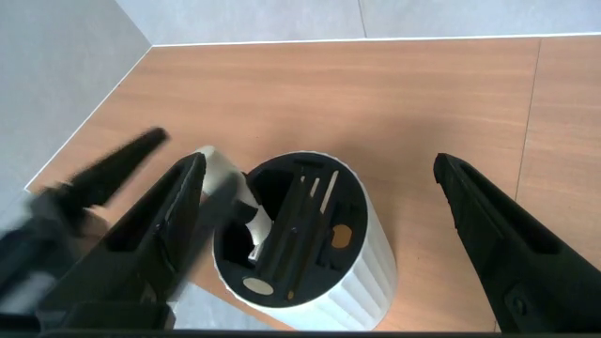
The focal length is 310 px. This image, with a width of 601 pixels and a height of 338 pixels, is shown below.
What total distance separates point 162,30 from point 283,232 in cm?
97.4

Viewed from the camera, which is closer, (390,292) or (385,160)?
(390,292)

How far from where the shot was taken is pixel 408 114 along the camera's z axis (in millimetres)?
552

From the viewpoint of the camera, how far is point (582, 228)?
367 millimetres

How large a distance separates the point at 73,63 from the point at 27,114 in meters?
0.192

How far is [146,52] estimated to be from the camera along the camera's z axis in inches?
42.01

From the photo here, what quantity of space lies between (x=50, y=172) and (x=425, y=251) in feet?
3.306

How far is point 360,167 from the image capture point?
0.523 metres

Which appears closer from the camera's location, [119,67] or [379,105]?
[379,105]

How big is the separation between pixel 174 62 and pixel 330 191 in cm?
93.2

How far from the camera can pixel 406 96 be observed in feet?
1.898

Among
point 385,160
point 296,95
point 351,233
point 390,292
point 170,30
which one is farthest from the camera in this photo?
point 170,30

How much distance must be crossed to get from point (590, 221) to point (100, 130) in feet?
3.715

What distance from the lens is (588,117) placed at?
44.2 centimetres

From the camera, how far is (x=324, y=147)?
57.5 cm

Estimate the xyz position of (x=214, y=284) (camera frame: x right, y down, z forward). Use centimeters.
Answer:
(-13.5, 18.9, 49.2)

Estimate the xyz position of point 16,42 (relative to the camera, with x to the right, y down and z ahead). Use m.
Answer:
(-0.733, -0.326, 0.794)

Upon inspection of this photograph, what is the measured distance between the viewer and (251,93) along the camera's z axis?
2.489 feet

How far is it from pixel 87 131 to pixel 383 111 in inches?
35.56

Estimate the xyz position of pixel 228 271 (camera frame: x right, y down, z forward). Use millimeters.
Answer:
(-61, 91, 267)

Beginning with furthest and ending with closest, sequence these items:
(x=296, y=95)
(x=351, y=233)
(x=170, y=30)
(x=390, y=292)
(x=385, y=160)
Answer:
(x=170, y=30) > (x=296, y=95) > (x=385, y=160) > (x=390, y=292) > (x=351, y=233)

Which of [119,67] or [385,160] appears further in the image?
[119,67]

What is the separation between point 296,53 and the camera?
79.1cm
